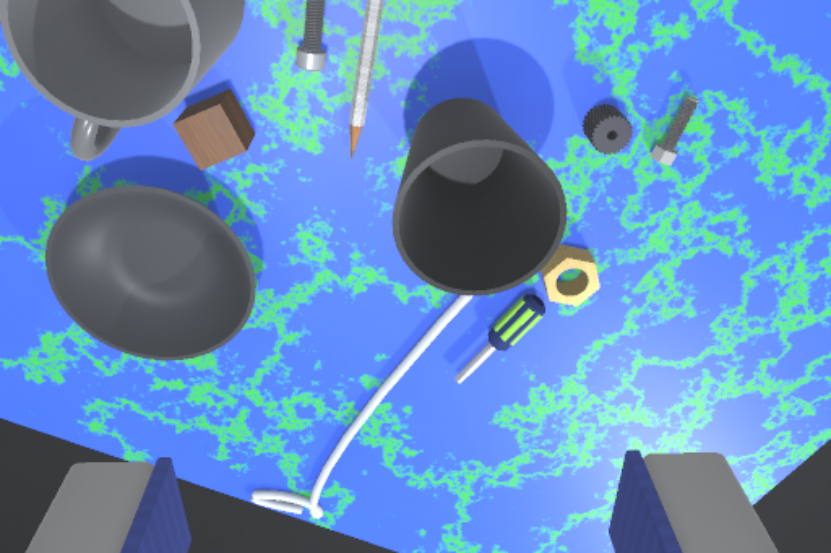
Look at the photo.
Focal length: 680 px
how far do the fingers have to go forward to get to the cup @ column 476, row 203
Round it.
27 cm

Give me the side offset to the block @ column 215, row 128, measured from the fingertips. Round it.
9 cm to the left

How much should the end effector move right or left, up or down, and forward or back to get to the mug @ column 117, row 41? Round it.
14 cm to the left; 1 cm up; 28 cm forward

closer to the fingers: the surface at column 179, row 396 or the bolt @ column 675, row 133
the bolt @ column 675, row 133

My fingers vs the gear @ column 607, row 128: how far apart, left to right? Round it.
11 cm to the right

